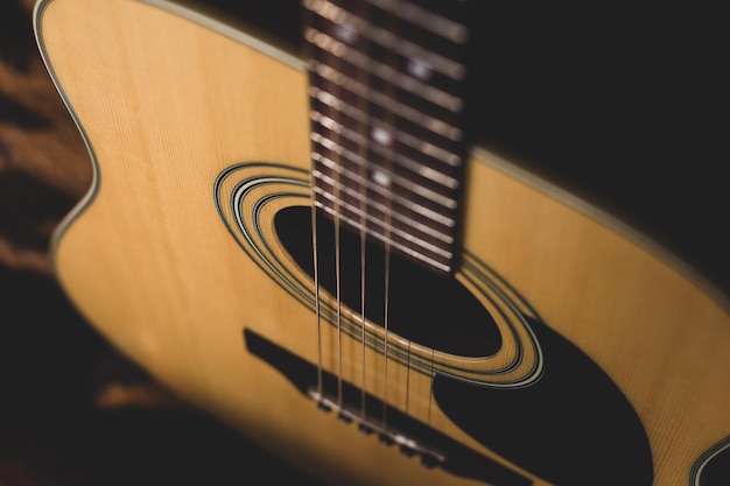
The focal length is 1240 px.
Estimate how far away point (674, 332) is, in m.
0.404
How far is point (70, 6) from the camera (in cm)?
42.0
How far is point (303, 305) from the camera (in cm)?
49.3
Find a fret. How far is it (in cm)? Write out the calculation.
Pixel: (384, 71)
Edges: (306, 33), (461, 108)
Apparent size = sqrt((461 - 306)^2 + (108 - 33)^2) = 172 px
Actual size: about 5.2 cm
Depth = focal length * actual size / apparent size = 1240 * 5.2 / 172 = 37.5 cm
